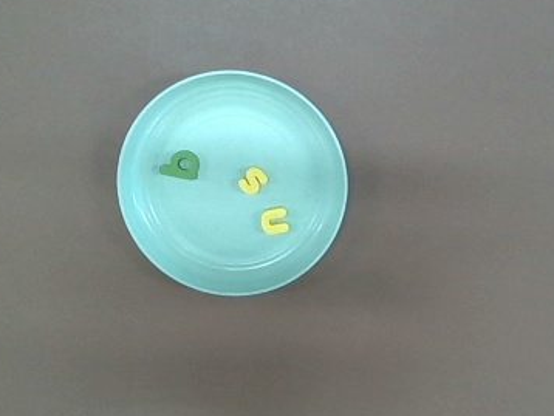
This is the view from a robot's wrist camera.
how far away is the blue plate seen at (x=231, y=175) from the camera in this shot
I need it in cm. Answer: It's roughly 53.8 cm from the lens.
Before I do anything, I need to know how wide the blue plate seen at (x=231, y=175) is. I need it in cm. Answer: Close to 19.7 cm.
